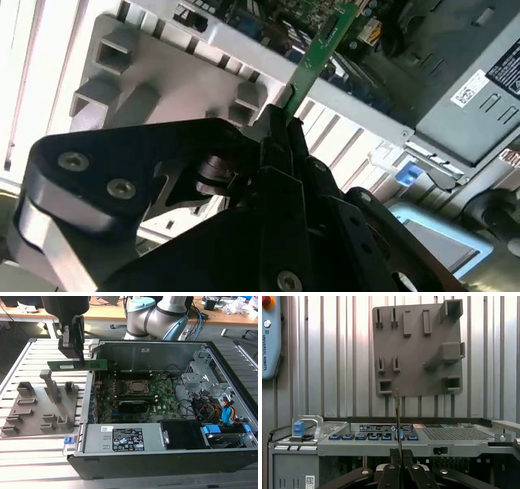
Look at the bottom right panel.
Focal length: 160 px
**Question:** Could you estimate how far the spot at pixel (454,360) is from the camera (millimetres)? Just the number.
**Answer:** 248

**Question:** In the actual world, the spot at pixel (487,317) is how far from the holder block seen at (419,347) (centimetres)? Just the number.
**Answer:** 18.3

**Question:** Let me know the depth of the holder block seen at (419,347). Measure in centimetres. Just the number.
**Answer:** 38.3

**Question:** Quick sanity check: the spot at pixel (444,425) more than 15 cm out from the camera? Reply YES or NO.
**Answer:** YES

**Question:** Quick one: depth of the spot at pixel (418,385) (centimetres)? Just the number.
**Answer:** 38.4

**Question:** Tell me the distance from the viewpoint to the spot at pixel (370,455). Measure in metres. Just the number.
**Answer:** 0.222

